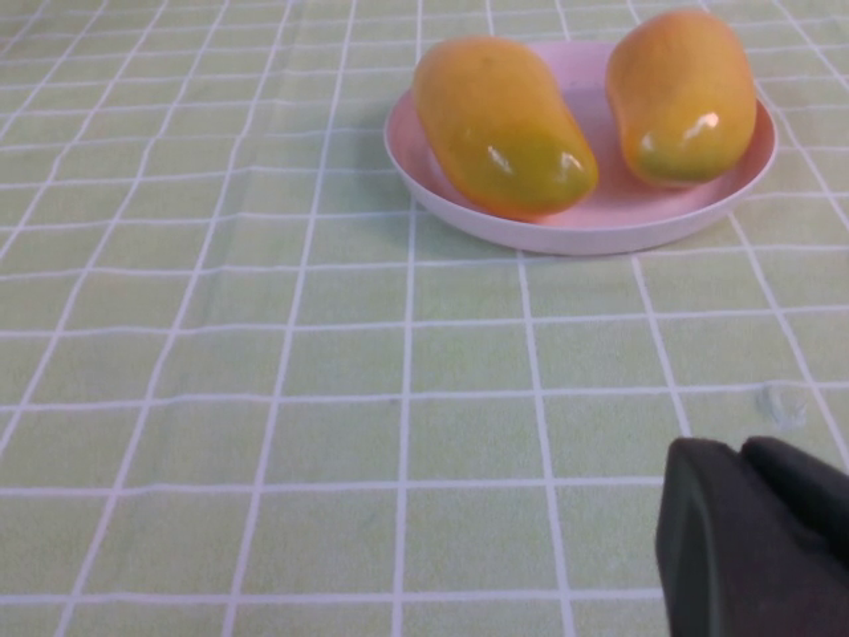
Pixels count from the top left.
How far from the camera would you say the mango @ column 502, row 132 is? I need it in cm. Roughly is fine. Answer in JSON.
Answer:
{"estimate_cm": 34}
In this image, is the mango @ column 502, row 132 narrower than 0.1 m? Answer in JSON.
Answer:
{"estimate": true}
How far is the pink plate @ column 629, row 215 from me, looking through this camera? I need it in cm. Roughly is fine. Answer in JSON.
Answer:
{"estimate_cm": 37}
